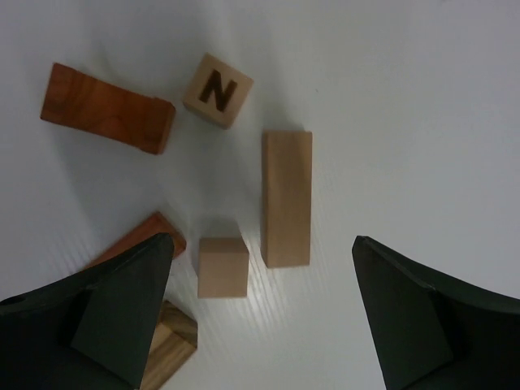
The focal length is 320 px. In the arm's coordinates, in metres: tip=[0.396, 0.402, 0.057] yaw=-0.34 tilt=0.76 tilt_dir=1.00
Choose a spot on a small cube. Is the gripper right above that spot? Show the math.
Small cube: at (223, 256)
Spot straight below the gripper: (239, 218)
Offset right in the image ≈ -0.014 m
Offset up in the image ≈ -0.017 m
Image right, in the arm's axes = (cos(yaw), sin(yaw)) = (cos(-0.34), sin(-0.34)) = (0.943, -0.333)
Image up, in the arm's axes = (-sin(yaw), cos(yaw)) = (0.333, 0.943)
Move = offset right × image right + offset up × image up = -0.014 × (0.943, -0.333) + (-0.017) × (0.333, 0.943) = (-0.019, -0.011) m
Goal = tip + move = (0.396, 0.402) + (-0.019, -0.011) = (0.377, 0.391) m
Length of the move = √((-0.019)² + (-0.011)²) = 0.022 m
Lined up (within 0.02 m)? 0.022 ≥ 0.02, so no
